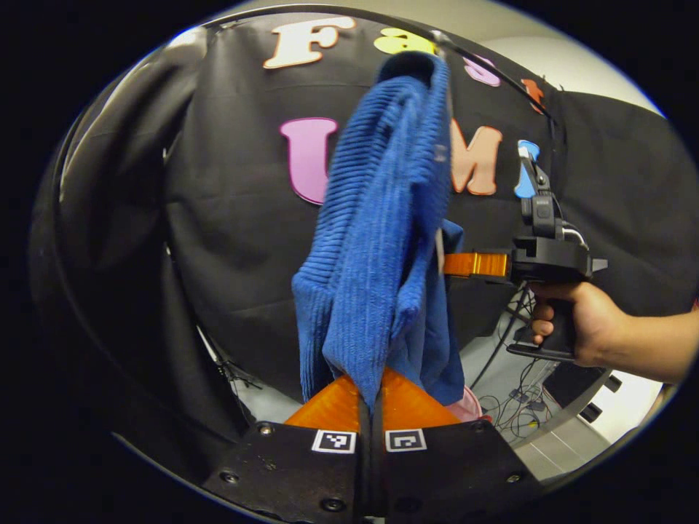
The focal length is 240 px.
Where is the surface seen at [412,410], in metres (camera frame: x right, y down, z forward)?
(0.026, 0.075, 0.081)

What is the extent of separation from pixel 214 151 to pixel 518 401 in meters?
1.74

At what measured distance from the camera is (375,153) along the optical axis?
0.377ft

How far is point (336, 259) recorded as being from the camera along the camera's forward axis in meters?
0.12

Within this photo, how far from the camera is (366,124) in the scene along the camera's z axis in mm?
112

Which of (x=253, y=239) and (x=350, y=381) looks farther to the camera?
(x=253, y=239)

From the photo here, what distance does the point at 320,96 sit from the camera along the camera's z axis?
45.9 cm

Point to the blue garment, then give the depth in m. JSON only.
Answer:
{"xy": [377, 240], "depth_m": 0.108}

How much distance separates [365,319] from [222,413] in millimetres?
801

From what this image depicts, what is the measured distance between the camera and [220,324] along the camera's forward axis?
603 mm

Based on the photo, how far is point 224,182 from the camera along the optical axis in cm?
48.8

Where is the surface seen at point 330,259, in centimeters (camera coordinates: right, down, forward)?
(-1.0, -0.2, 12.4)

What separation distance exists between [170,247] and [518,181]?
116.2 centimetres

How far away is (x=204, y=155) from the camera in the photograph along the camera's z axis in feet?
1.47

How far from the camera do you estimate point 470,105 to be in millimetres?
523

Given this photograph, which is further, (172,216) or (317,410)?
(172,216)

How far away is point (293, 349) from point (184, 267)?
0.45m

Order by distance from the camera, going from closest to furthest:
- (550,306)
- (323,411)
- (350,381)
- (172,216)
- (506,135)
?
1. (323,411)
2. (350,381)
3. (550,306)
4. (172,216)
5. (506,135)
